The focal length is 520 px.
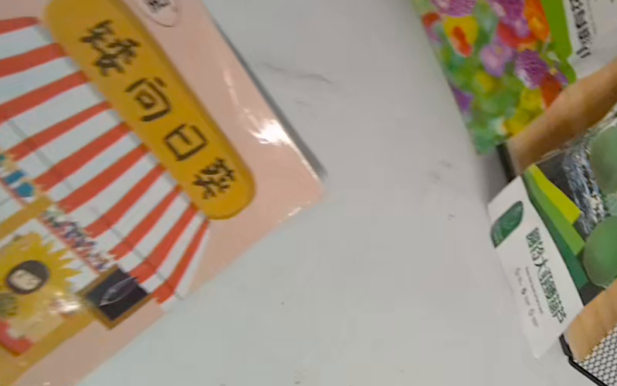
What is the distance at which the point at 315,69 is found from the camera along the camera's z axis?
0.227 metres

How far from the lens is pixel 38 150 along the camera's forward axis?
0.205 meters

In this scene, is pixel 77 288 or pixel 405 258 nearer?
pixel 77 288

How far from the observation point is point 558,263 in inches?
11.23

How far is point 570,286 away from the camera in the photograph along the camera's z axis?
29.5 cm

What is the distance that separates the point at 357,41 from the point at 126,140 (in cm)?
9.4

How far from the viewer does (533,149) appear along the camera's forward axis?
0.265m

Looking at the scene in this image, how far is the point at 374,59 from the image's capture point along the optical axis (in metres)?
0.235

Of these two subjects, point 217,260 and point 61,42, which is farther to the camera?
point 217,260

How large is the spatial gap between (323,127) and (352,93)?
19 millimetres

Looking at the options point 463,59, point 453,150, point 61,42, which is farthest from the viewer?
point 453,150

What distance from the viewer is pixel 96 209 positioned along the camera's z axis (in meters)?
0.216

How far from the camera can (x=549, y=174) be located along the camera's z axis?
10.29 inches

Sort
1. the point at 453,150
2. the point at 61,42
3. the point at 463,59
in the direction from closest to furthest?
the point at 61,42 → the point at 463,59 → the point at 453,150

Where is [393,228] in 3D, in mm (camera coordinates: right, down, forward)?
(43, 17, 262)

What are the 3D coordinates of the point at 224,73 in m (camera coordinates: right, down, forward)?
(-0.030, -0.044, 0.216)

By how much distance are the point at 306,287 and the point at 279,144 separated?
6.4cm

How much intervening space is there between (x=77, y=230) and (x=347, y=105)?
0.105 m

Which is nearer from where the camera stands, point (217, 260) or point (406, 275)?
point (217, 260)

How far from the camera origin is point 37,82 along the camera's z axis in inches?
7.86

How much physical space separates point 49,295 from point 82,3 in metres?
0.094

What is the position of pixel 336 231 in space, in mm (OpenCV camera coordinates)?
(15, 16, 251)

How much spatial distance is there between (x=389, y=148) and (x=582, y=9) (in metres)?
0.119
